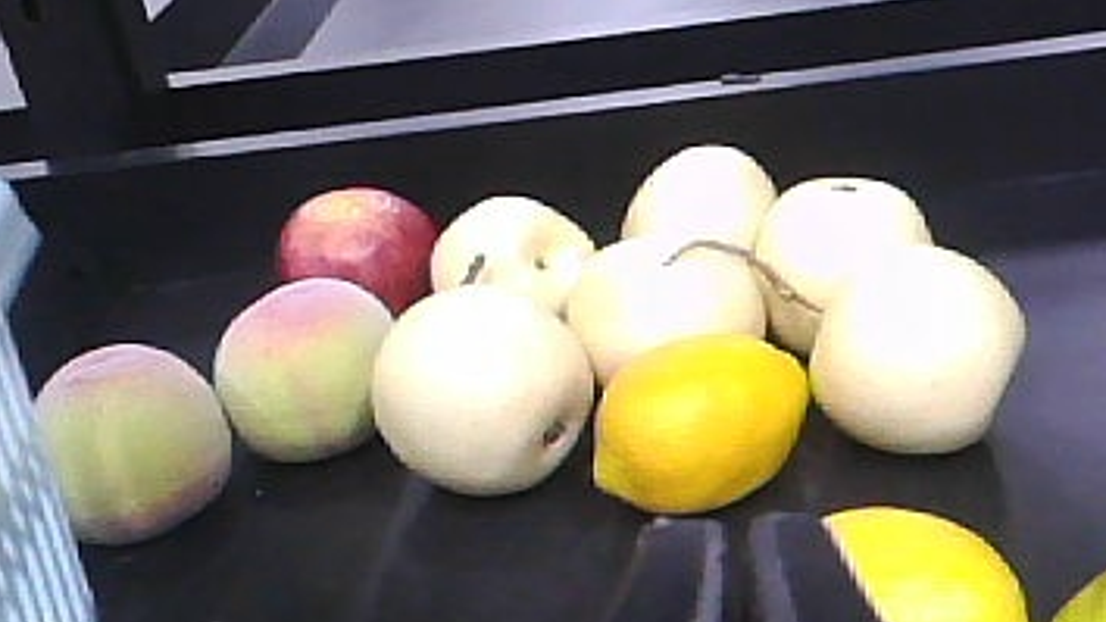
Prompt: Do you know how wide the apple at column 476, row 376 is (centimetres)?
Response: The apple at column 476, row 376: about 8.5 cm.

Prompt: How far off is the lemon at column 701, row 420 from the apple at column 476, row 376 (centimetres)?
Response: 9.0 cm

